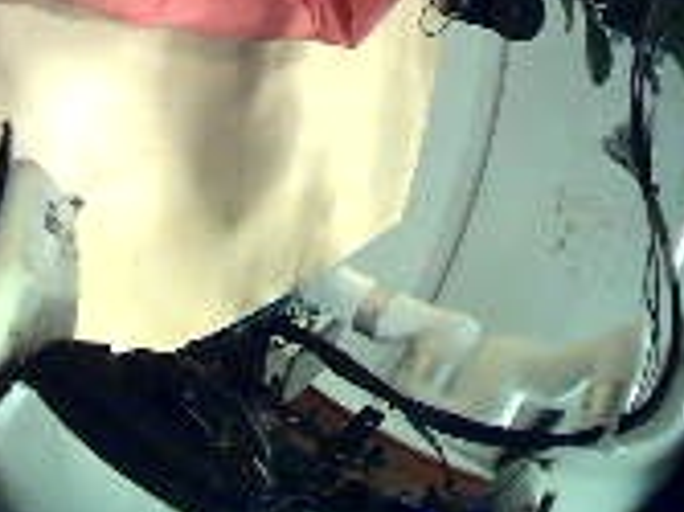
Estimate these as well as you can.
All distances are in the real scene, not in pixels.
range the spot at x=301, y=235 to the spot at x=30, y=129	35.2 centimeters.
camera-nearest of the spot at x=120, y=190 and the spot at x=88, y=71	The spot at x=88, y=71.
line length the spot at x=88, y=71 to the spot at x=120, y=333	23.4 centimeters.
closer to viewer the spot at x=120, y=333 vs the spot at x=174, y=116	The spot at x=174, y=116.
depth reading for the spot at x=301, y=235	43.8 centimeters.
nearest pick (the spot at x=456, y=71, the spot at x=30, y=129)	The spot at x=30, y=129.
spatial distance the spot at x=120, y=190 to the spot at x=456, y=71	122.1 centimeters.
